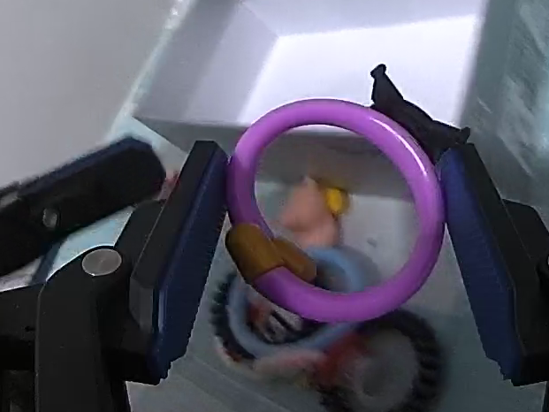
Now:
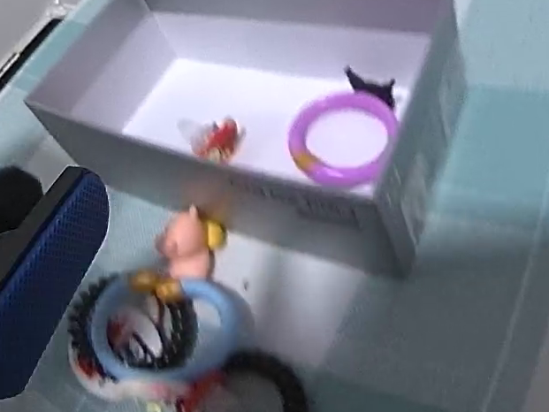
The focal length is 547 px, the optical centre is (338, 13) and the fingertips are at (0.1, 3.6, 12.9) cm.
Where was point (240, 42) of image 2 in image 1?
[330, 6]
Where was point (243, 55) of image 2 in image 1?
[335, 18]
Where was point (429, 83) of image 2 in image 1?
[503, 2]
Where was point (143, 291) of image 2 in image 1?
[275, 269]
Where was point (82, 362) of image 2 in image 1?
[228, 348]
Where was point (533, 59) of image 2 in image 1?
out of view
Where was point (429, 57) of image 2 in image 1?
out of view
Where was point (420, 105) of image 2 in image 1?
[496, 27]
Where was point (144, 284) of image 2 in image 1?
[275, 262]
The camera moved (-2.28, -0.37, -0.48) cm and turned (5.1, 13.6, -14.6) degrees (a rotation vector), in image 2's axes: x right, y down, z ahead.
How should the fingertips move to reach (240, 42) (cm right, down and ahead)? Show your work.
In image 1: (330, 6)
Lens distortion: small
With the camera's turn undone = (330, 6) rotated by (-5.1, -13.6, 14.6) degrees = (194, 36)
Parallax in x = 194 - 240 = -46 px
Pixels from centre = 194 - 338 = -144 px
Depth = (focal length * move right - pixels from centre * move ahead) / parallax = (547 * (-2.28) - (-144) * (-0.48)) / (-46) = (-1247.16 - 69.12) / (-46) = -1316.28 / (-46) = 28.6 cm
Right of the camera: about -5.3 cm
Down from the camera: about 1.6 cm
From the fingertips = (right, down, depth) - fingertips = (-5.3, 1.6, 28.6) - (0.1, 3.6, 12.9) = (-5.4, -2.0, 15.7) cm
Between the fingers? no
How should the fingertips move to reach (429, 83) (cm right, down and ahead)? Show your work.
In image 1: (503, 2)
Lens distortion: small
With the camera's turn undone = (503, 2) rotated by (-5.1, -13.6, 14.6) degrees = (362, 74)
Parallax in x = 362 - 429 = -67 px
Pixels from centre = 362 - 338 = 24 px
Depth = (focal length * move right - pixels from centre * move ahead) / parallax = (547 * (-2.28) - 24 * (-0.48)) / (-67) = (-1247.16 - (-11.52)) / (-67) = -1235.64 / (-67) = 18.4 cm
Right of the camera = (x - centre x) * depth / focal length = (429 - 338) * 18.4 / 547 = 3.1 cm
Down from the camera = (y - centre y) * depth / focal length = (83 - 13) * 18.4 / 547 = 2.4 cm
From the fingertips = (right, down, depth) - fingertips = (3.1, 2.4, 18.4) - (0.1, 3.6, 12.9) = (3.0, -1.2, 5.5) cm
Between the fingers? no
